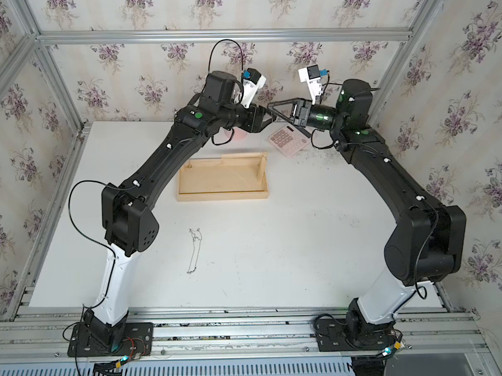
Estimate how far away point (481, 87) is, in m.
0.763
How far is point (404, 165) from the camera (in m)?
1.062
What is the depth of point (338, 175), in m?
1.107
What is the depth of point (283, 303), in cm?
80.1
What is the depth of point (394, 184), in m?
0.528
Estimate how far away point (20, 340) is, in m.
0.752
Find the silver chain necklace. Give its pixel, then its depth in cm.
(197, 236), 92.2 cm
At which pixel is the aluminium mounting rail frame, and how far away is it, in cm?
(20, 344), 75.1 cm
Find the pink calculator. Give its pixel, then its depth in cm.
(287, 139), 115.9 cm
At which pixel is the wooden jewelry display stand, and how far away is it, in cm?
(244, 176), 106.7 cm
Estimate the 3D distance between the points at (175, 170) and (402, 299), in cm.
48.5
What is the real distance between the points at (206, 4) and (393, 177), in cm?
71.6
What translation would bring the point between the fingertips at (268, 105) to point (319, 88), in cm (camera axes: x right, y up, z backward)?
11.4, 3.6, 4.1
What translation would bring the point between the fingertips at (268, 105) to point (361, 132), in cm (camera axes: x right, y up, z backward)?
18.1, -7.3, 11.0
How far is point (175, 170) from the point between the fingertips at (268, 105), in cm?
31.2
